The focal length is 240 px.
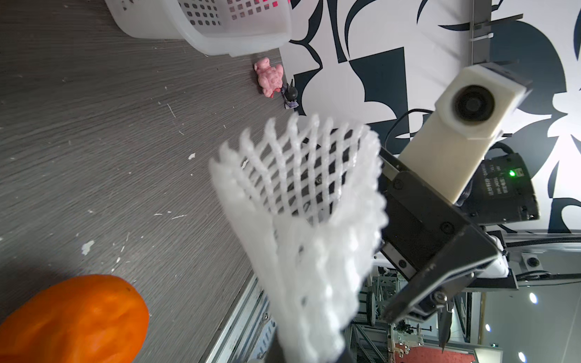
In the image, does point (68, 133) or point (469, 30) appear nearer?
point (68, 133)

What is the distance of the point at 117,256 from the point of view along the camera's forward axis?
0.229m

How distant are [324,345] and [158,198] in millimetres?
261

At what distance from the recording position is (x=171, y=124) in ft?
0.942

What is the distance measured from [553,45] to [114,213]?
0.780m

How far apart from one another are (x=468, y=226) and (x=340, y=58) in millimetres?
572

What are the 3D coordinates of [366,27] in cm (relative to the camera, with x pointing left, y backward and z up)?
(-18.8, -54.3, 35.2)

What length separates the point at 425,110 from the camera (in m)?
0.577

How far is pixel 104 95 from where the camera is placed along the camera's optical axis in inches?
8.76

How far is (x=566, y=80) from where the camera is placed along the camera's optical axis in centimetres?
44.9

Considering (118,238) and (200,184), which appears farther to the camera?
(200,184)

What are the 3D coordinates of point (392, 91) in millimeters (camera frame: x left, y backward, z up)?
(-268, -586, 222)

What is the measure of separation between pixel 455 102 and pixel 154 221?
29.0 cm

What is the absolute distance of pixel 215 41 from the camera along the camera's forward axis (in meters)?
0.205

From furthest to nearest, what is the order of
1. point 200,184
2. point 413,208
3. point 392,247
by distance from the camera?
point 200,184, point 392,247, point 413,208

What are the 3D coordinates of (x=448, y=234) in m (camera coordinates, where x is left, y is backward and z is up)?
(-0.102, -0.146, -0.031)

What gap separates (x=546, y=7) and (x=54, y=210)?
0.787m

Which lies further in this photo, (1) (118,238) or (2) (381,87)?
(2) (381,87)

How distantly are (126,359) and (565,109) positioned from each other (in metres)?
0.813

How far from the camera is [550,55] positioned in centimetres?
43.9

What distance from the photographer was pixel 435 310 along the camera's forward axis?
0.138m

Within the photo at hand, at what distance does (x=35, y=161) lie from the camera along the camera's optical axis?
181 mm

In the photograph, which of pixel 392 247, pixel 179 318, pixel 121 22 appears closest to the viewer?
pixel 392 247
